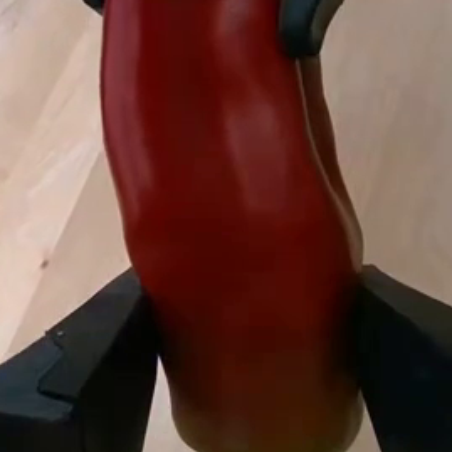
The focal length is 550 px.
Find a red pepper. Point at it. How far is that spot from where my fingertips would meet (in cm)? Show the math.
Where the fingertips would meet: pixel (250, 299), depth: about 11.0 cm
Red pepper: pixel (241, 231), depth: about 8.3 cm
Ahead = object depth - fingertip depth = 8.3 - 11.0 = -2.7 cm
Right of the fingertips: about -0.4 cm
Down from the fingertips: about -1.5 cm
Straight-line distance = sqrt(ahead^2 + right^2 + down^2) = sqrt((-2.7)^2 + (-0.4)^2 + (-1.5)^2) = 3.1 cm
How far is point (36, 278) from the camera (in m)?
0.28
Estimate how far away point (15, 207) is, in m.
0.29
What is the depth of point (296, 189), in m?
0.08
